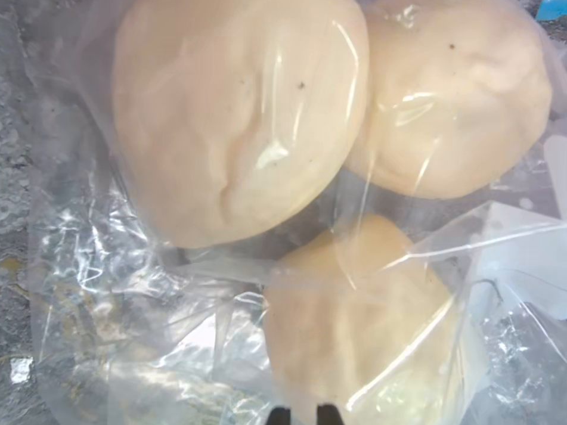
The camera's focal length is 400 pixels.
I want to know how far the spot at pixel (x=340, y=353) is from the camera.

0.127 meters

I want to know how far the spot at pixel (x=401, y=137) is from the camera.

0.118 meters

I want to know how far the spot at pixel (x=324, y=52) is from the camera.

0.096 meters

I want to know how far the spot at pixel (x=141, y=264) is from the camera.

0.163 meters

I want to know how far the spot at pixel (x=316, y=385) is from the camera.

0.128 meters

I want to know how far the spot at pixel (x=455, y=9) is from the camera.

0.112 meters

